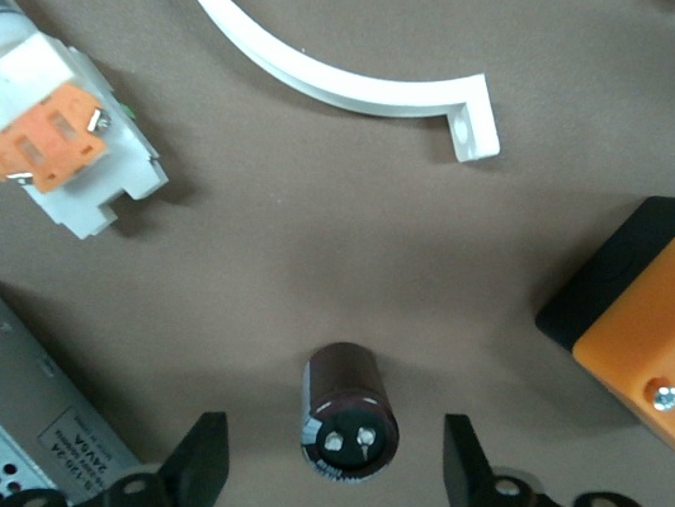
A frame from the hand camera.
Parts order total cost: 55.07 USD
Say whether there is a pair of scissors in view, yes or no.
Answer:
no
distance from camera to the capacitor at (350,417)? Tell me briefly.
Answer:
Approximately 0.146 meters.
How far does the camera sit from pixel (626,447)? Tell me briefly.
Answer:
Maybe 0.205 meters.
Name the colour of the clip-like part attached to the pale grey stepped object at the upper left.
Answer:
orange
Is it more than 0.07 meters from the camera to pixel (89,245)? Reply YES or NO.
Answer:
YES
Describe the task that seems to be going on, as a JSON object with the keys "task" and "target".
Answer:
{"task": "positioning the gripper to pick up a part", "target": "dark cylindrical component with two metal terminals"}
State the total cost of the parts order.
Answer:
55.07 USD
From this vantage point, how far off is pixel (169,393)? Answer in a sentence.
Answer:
It's roughly 0.188 meters from the lens.
